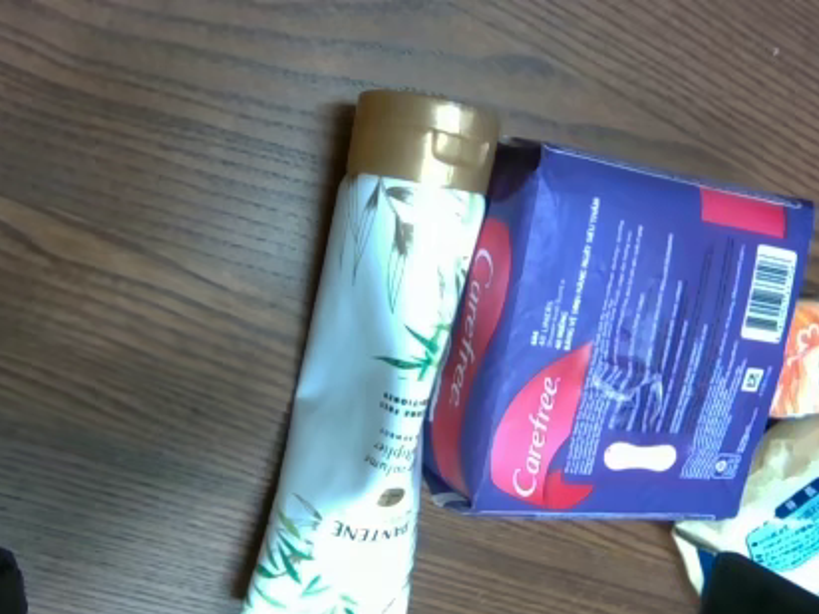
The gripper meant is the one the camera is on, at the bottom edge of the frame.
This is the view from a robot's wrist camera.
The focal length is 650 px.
From the jaws, how far left or right is the box located at 603,394?
1. right 0.083 m 2. left 0.083 m
Answer:
1
What distance is the box located at 603,394 from the camera at?
1. 0.213 m 2. 0.144 m
Answer:
1
